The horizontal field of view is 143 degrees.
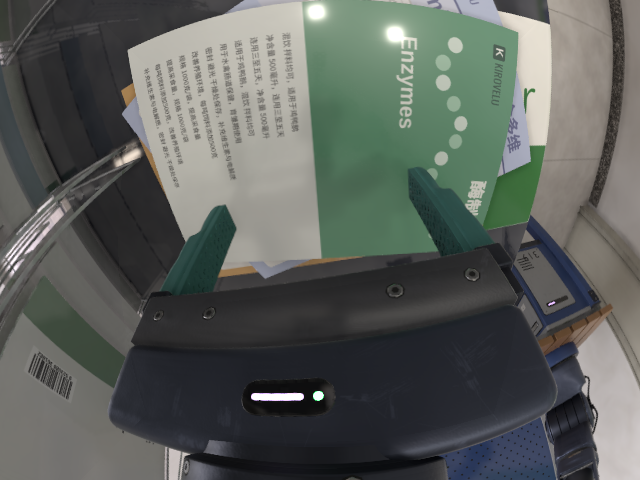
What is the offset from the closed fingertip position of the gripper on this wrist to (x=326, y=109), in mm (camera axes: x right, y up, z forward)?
(7, 63, 6)

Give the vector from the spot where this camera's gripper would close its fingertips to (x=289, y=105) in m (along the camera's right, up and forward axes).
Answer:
(-0.018, 0.065, 0.003)

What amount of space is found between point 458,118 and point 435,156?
35 millimetres

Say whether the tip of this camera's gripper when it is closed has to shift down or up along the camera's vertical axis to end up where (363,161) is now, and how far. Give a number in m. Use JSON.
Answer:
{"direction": "up", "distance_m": 0.033}

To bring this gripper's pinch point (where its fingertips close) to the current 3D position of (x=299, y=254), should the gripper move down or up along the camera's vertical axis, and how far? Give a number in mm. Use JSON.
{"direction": "down", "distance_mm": 38}

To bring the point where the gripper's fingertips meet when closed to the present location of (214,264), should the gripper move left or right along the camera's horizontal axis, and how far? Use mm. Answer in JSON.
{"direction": "left", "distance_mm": 53}

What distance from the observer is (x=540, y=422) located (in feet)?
1.937

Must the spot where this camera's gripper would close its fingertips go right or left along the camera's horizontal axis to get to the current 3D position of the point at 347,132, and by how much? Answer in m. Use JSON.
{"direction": "right", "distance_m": 0.021}

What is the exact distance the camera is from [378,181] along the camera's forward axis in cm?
19.0

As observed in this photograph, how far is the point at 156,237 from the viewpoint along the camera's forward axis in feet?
0.976

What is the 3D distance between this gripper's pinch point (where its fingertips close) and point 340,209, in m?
0.059

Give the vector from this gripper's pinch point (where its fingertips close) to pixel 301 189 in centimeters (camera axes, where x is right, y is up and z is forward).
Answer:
(-1.2, 1.4, 4.4)

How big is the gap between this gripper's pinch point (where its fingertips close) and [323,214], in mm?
59

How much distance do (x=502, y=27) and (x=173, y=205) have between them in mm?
303

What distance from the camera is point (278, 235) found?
0.729 feet

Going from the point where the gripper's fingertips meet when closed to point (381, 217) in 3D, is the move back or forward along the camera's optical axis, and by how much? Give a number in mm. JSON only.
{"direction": "forward", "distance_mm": 61}

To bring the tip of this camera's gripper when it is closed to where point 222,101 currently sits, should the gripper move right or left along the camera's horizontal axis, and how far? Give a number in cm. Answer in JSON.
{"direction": "left", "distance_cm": 6.4}

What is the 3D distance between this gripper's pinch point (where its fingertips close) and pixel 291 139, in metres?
0.053

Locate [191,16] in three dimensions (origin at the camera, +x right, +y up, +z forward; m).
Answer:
(-0.113, 0.197, 0.144)

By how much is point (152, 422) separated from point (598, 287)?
2.137 m
